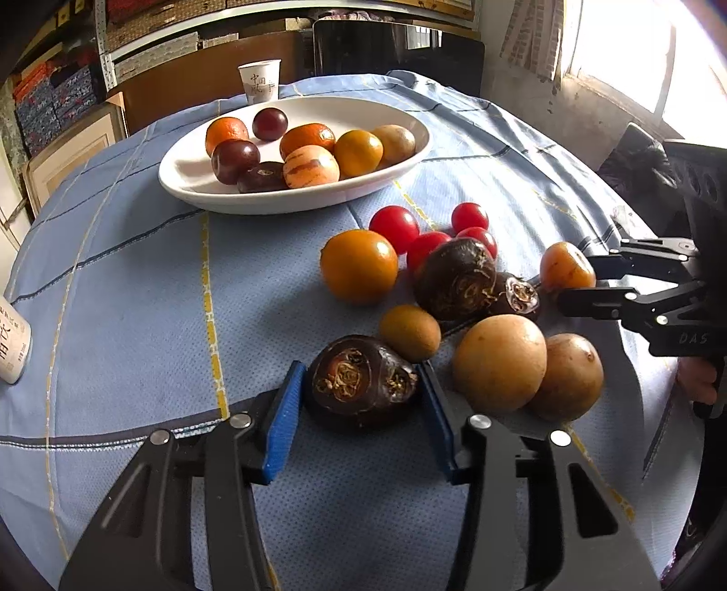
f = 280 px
- width of the dark brown wrinkled fruit at (361, 380) (millimeters)? Return JSON.
- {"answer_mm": 43}
- What's the range from the camera to the small olive-brown fruit at (410, 333) (millimeters)? Return JSON.
- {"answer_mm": 118}
- If you stretched a string from the small olive-brown fruit at (410, 333) straight to the blue checked tablecloth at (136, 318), how long would it be (millimeters)? Return JSON.
- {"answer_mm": 164}
- Compute the norm of the vector from the orange tomato-like fruit at (567, 272) to the dark brown wrinkled fruit at (361, 380). Answer in millimeters. Return JSON.
- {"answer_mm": 134}
